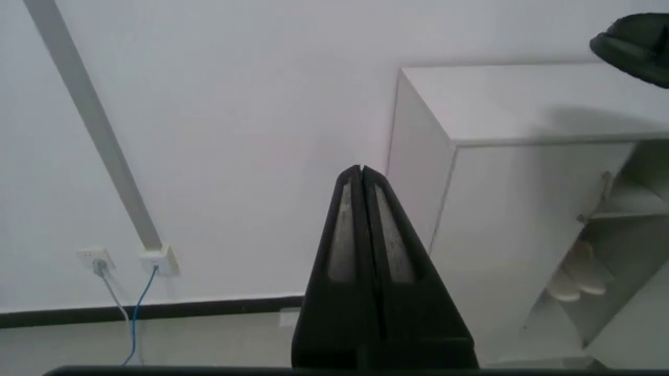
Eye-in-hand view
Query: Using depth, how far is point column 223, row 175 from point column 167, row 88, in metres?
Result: The distance is about 0.202 metres.
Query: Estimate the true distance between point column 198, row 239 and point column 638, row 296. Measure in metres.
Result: Best guess: 0.956 metres.
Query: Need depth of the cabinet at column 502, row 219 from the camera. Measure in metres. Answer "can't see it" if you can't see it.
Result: It's roughly 0.484 metres from the lens.
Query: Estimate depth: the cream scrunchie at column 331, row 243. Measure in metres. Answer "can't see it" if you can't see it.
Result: can't see it
